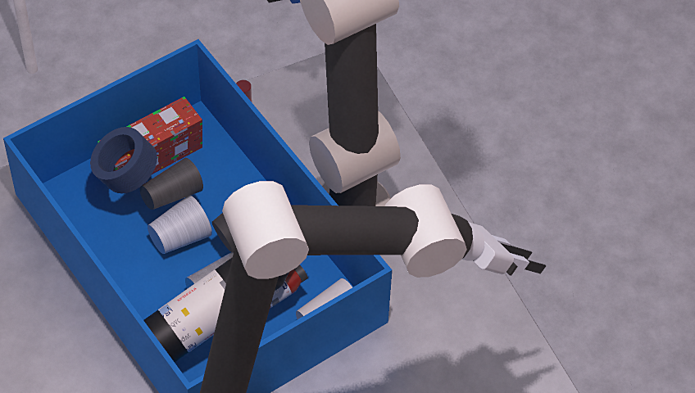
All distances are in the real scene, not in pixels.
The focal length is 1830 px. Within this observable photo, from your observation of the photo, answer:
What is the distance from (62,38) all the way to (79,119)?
4.810ft

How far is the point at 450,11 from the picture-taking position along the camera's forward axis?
4.75 metres

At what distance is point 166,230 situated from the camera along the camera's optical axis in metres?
3.18

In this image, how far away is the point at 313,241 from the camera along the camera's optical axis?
2.46 metres

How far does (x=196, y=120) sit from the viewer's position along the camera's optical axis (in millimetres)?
3294

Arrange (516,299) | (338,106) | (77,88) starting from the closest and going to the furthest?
1. (338,106)
2. (516,299)
3. (77,88)

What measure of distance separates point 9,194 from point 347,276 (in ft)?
2.09

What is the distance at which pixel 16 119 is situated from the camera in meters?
4.52

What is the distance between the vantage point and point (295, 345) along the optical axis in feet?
9.89

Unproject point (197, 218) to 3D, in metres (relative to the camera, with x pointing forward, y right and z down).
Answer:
(3.195, -0.263, 0.038)

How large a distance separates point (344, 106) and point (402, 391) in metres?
0.50

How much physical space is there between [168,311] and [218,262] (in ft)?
0.57

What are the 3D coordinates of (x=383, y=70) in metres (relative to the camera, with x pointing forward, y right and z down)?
(4.631, 0.090, -0.321)

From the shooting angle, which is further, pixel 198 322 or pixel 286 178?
pixel 286 178

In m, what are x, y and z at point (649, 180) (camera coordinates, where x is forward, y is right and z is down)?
(4.452, 0.736, -0.039)

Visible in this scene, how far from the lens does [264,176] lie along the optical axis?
3.33m

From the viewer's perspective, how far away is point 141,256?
3.23 m

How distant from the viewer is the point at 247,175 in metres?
3.34

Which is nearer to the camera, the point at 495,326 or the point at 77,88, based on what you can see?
the point at 495,326

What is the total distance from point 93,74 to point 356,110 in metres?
1.74

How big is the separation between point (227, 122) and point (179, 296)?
45.3cm

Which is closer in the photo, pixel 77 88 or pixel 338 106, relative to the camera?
pixel 338 106

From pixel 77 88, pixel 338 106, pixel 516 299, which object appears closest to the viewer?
pixel 338 106
